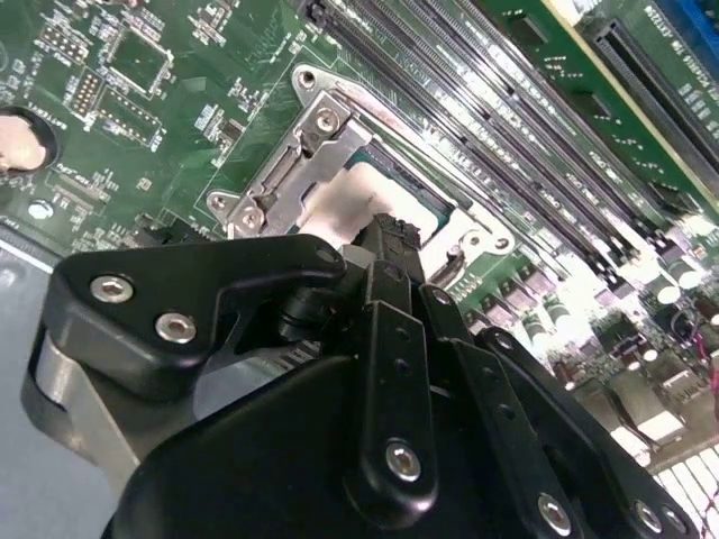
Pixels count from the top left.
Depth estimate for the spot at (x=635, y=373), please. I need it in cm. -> 20.3 centimeters.
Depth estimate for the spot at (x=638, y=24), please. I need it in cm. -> 13.3 centimeters.
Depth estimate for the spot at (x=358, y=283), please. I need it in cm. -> 11.9 centimeters.
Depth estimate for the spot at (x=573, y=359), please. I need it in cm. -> 20.6 centimeters.
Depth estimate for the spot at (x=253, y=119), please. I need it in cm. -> 15.1 centimeters.
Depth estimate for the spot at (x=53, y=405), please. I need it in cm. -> 7.3 centimeters.
